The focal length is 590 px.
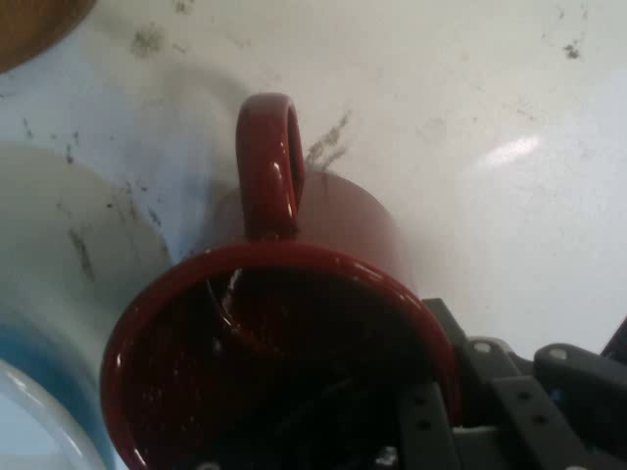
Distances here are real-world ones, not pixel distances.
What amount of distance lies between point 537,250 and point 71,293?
8.00 inches

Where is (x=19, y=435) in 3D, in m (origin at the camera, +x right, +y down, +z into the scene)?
(-0.133, 0.091, 0.269)

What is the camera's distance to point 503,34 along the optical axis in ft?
0.782

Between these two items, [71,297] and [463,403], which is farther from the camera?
[71,297]

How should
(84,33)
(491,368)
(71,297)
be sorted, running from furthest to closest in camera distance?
(71,297) > (84,33) > (491,368)

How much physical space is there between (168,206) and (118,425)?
12.2 centimetres

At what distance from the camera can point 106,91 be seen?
23.6 cm

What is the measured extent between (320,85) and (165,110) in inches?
2.50

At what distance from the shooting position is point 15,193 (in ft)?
0.802

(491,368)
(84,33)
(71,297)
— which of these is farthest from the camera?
(71,297)

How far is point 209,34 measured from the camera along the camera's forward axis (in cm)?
23.3

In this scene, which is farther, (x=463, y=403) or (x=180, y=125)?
(x=180, y=125)

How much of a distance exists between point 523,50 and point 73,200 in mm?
193

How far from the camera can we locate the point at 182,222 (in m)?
0.251

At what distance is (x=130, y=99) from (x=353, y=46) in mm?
91

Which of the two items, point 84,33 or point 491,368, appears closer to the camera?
point 491,368

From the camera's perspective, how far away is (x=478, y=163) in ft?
0.822

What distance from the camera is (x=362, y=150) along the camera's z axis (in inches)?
9.72

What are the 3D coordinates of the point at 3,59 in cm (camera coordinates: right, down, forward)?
(-11.5, -6.5, 22.1)

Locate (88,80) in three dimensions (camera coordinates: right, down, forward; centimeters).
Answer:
(-8.9, -6.1, 23.5)

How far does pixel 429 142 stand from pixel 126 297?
0.145m

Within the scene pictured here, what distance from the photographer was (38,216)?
0.813 ft

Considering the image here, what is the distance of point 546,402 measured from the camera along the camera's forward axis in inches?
4.20
